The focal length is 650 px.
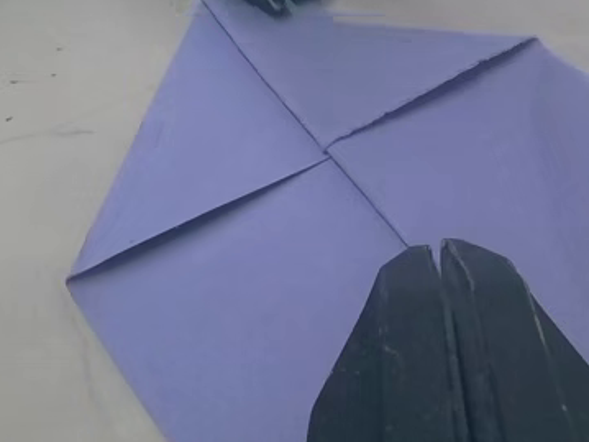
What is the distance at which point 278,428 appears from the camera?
0.095 m

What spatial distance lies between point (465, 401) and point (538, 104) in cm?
7.3

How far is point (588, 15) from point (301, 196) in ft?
0.245

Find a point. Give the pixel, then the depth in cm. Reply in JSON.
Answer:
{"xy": [214, 4], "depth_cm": 14.5}

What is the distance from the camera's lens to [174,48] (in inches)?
5.61

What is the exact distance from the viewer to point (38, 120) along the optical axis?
137 millimetres

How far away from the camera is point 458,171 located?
11.3cm

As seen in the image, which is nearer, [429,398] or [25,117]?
[429,398]

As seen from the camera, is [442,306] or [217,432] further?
[217,432]

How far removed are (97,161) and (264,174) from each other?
34 mm

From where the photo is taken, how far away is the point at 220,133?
4.89 inches

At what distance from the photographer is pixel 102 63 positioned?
0.143 m

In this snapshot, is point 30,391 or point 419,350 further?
point 30,391

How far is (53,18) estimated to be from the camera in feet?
0.496

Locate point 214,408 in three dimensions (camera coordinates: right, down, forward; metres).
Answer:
(-0.011, 0.028, 0.098)

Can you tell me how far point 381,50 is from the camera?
13.0 cm

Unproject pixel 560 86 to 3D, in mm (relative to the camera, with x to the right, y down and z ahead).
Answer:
(52, -26, 118)

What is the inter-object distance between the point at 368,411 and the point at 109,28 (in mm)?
115
